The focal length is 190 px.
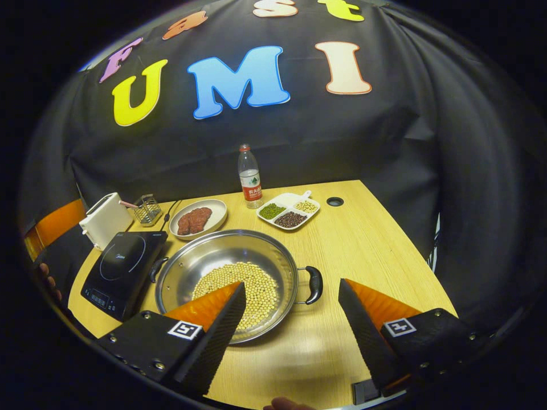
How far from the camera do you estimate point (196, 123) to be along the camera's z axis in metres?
0.565

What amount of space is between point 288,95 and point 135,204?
0.719m

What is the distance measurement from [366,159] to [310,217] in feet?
1.160

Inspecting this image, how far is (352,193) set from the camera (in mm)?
590

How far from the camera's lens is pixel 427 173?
51.6 cm

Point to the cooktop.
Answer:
(123,267)

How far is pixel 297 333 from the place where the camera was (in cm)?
22.6

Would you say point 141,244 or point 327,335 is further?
point 141,244

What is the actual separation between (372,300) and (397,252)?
32.4cm

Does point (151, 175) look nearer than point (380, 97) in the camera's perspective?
No

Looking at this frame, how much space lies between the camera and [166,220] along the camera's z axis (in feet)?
1.807

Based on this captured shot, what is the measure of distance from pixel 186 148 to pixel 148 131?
208mm

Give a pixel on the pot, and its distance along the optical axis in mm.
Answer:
(229,267), 379 mm

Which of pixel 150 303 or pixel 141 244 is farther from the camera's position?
pixel 141 244

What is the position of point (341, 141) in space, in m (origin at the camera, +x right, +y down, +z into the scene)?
(0.236, -0.259, 0.582)

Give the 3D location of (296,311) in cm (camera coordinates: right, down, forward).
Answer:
(3.6, 21.3, 26.9)

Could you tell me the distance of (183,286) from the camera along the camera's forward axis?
0.314 metres

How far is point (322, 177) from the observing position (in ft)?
2.184

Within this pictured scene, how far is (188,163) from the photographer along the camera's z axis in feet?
2.113
